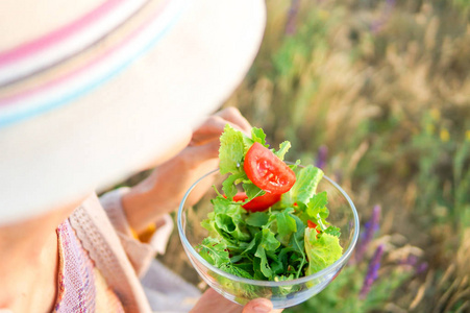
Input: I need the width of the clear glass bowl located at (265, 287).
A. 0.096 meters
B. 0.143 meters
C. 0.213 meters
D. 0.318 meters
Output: B
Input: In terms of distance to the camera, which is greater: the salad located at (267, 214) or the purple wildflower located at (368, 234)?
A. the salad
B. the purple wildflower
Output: B
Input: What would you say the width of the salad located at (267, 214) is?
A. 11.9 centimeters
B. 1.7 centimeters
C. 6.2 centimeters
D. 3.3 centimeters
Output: A
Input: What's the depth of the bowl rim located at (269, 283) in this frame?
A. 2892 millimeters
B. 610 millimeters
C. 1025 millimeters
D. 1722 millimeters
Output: B
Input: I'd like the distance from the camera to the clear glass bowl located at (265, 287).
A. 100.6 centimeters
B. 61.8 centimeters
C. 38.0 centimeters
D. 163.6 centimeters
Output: B
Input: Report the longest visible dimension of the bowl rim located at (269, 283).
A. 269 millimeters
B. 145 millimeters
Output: B
